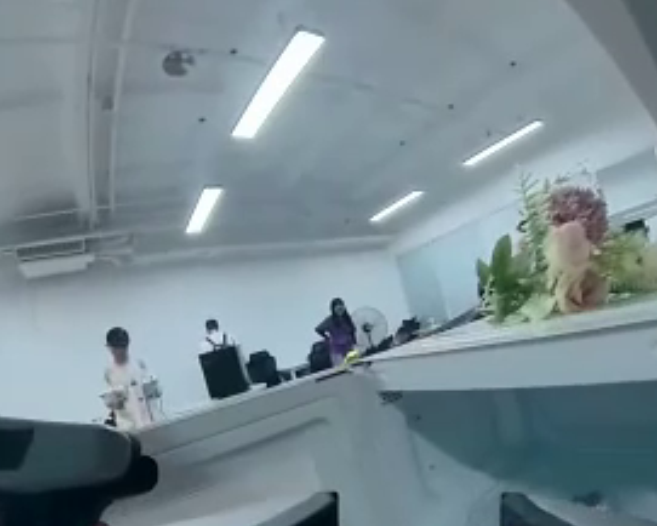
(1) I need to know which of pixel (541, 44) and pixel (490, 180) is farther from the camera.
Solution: pixel (490, 180)
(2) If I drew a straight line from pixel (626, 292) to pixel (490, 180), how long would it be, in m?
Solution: 5.56
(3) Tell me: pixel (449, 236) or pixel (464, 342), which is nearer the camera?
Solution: pixel (464, 342)
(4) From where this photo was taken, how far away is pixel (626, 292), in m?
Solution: 0.22
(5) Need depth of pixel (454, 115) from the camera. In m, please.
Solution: 4.29
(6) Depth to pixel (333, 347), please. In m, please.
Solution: 4.70
